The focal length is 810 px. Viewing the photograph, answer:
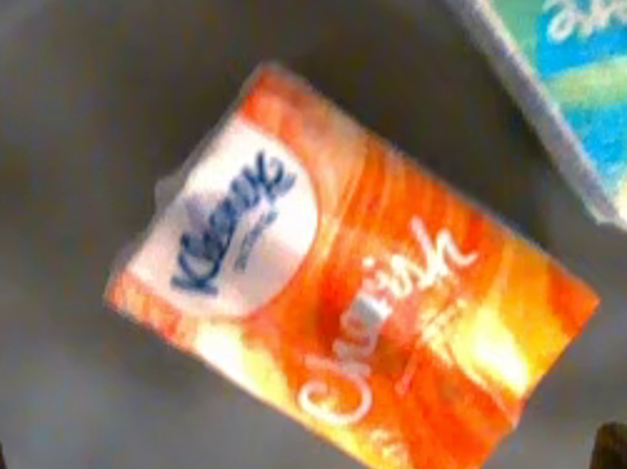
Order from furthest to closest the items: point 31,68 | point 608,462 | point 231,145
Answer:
point 31,68
point 231,145
point 608,462

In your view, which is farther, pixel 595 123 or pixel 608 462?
pixel 595 123

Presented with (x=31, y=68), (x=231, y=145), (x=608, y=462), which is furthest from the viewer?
(x=31, y=68)

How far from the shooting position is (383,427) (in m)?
0.144

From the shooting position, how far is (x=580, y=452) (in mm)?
180

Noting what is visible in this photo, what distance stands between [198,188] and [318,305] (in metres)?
0.028

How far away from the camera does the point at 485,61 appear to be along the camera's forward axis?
0.166 meters

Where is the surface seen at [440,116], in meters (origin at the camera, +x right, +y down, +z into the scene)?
(0.026, -0.025, 0.167)

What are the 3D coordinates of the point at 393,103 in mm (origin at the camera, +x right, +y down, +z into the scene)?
(16, -27, 166)

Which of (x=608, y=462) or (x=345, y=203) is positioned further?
(x=345, y=203)

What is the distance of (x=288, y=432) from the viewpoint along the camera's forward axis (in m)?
0.175

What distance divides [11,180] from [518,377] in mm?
105

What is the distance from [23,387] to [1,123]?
0.055 metres

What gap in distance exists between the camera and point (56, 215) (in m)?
0.165

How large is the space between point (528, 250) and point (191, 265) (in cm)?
5.8

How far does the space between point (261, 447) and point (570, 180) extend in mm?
85

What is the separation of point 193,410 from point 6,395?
39 mm

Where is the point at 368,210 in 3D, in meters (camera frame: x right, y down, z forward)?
(0.009, -0.004, 0.136)

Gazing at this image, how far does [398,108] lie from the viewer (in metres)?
0.166

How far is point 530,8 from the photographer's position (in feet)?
0.455

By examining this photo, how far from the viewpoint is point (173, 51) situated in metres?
0.162

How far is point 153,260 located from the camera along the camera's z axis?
0.447 ft

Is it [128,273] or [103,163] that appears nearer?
[128,273]
